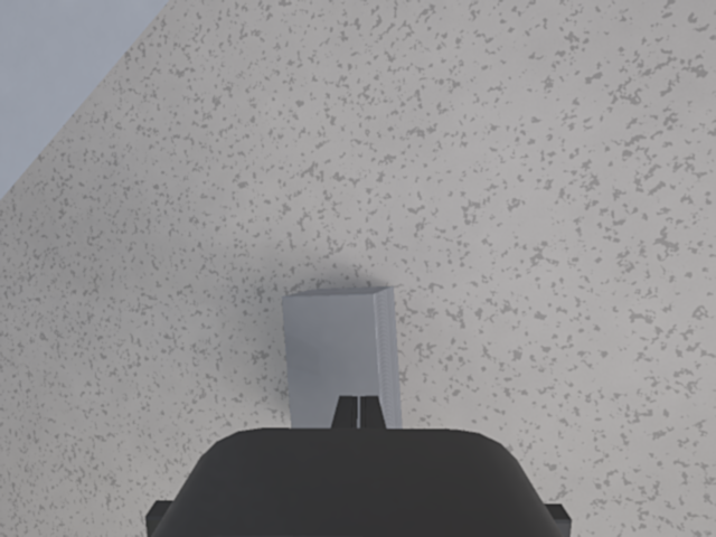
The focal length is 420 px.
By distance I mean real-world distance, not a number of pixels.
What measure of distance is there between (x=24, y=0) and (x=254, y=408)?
66.16 inches

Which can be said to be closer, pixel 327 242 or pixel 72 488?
pixel 327 242

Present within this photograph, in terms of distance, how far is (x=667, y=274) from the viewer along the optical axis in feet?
0.526

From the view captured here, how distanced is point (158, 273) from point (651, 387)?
0.244 metres

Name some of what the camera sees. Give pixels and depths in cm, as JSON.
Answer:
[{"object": "block", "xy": [340, 352], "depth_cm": 17.1}]

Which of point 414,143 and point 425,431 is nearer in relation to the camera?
point 425,431

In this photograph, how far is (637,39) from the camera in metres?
0.159

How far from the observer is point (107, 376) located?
256 millimetres

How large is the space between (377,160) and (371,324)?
0.255ft

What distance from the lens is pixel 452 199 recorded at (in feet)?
0.605

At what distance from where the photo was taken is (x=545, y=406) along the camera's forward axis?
0.580 ft

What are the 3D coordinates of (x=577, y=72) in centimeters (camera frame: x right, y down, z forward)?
(8.7, -7.8, 16.6)

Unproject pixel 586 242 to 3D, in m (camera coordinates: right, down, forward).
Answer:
(0.092, -0.011, 0.168)

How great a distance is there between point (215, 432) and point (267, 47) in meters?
0.205

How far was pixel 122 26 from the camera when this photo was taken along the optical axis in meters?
1.162

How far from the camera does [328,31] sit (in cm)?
19.8

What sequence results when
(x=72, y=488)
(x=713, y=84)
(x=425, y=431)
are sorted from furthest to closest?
(x=72, y=488), (x=713, y=84), (x=425, y=431)

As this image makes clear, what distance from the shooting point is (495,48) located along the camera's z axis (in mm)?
175
